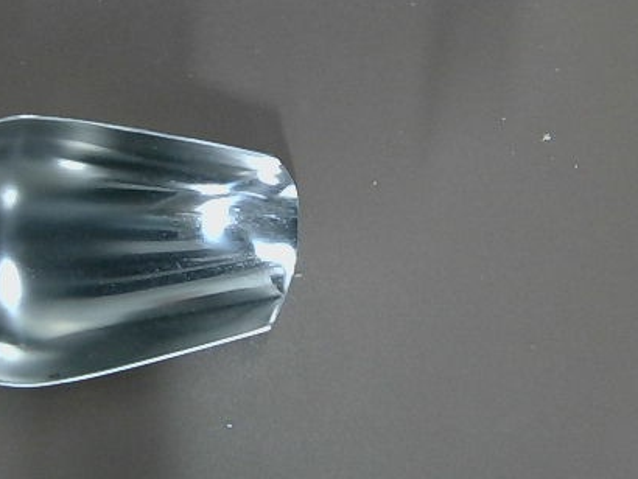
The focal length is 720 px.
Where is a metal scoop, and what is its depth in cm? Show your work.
Location: (50, 252)
Opposite edges: (28, 117), (28, 386)
Size in pixels = 386 - 117 = 269 px
True size ≈ 9.8 cm
Depth = focal length · true size / size in pixels = 720 · 9.8 / 269 = 26.2 cm
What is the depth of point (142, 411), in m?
0.306
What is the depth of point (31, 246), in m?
0.272
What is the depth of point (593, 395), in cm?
30.9
